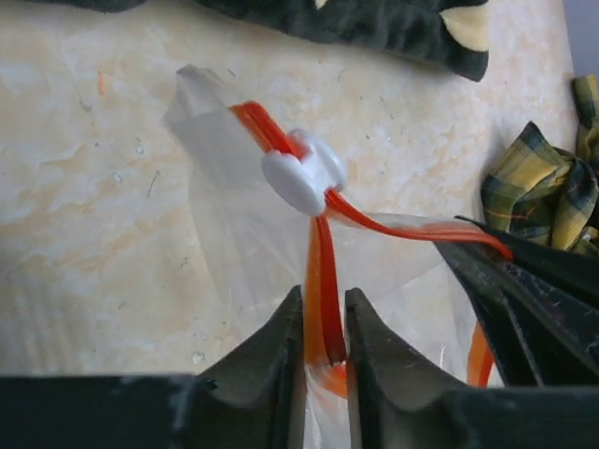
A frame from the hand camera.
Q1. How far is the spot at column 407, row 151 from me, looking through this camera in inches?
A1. 17.1

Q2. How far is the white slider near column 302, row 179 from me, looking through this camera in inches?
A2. 5.5

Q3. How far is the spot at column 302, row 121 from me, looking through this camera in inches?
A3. 14.7

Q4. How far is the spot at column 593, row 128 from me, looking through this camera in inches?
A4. 23.2

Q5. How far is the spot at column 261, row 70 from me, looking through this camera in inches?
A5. 14.1

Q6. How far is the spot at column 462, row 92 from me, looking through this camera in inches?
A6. 19.1

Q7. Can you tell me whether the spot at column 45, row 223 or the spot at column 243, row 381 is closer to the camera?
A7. spot at column 243, row 381

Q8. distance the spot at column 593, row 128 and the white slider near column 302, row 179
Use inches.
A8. 24.0

